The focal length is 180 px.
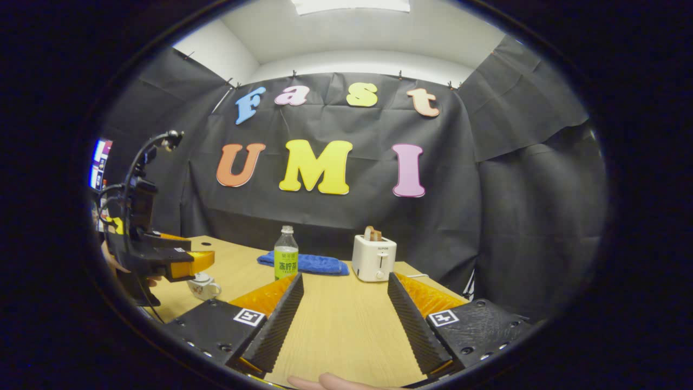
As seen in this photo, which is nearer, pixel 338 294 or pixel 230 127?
pixel 338 294

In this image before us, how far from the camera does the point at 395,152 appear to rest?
0.832 m

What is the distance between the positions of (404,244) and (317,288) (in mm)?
489

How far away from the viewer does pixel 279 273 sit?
0.381 m

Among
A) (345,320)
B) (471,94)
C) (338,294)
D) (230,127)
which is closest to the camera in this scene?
(345,320)

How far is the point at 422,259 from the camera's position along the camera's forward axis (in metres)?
0.748

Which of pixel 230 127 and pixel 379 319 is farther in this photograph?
pixel 230 127

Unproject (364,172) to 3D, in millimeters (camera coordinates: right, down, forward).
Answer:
(78, -147, 834)

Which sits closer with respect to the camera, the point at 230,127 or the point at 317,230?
the point at 317,230

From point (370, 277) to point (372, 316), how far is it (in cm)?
20.7

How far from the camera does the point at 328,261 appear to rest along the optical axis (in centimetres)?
67.5

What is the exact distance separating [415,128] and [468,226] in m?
0.662

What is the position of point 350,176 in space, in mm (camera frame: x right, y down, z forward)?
(10, -126, 837)

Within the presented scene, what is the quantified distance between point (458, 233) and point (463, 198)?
198 mm

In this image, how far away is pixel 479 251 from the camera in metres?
0.621

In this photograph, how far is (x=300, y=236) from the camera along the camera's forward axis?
31.39 inches

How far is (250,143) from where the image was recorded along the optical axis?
917 millimetres

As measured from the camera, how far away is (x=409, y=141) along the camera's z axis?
0.839 m

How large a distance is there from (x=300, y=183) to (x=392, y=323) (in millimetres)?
765

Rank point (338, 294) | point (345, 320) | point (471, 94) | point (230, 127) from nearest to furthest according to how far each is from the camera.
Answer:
point (345, 320), point (338, 294), point (471, 94), point (230, 127)

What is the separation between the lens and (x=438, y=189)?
0.778 m

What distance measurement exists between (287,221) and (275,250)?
0.427m

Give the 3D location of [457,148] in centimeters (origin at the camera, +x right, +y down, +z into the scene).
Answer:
(60.1, -31.7, 77.2)
